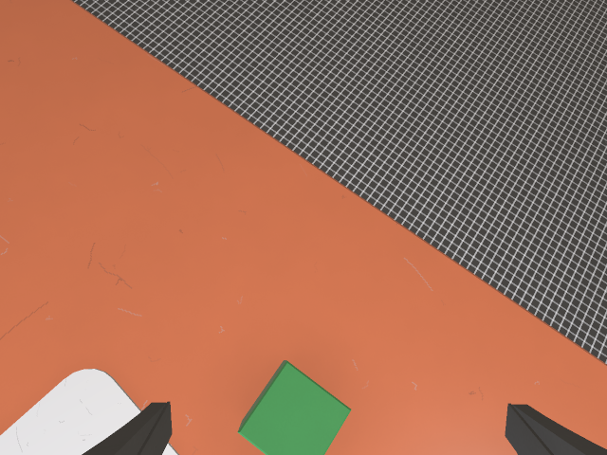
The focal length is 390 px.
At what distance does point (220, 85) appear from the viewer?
1147 mm

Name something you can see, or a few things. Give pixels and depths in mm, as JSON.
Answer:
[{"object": "cube", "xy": [293, 415], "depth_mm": 188}]

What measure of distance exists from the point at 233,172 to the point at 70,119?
0.384 ft

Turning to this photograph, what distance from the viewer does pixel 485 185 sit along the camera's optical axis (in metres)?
1.124

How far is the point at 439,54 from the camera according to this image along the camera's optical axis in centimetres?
126.1

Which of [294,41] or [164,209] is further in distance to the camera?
[294,41]

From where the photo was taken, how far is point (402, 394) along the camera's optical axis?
0.762ft

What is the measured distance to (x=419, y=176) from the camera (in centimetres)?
111.3

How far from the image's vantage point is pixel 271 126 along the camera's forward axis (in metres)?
1.120

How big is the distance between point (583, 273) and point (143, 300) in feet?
3.913

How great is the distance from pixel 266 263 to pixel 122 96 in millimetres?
158

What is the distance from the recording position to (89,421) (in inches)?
8.30

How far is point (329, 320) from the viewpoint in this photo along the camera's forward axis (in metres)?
0.242

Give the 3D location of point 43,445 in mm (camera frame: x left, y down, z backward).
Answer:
(136, 114, -205)

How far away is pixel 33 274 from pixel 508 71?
141.8cm

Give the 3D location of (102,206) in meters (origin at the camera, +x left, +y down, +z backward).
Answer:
(0.128, -0.014, -0.252)

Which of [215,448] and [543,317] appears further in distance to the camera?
[543,317]

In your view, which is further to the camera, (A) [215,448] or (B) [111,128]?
(B) [111,128]
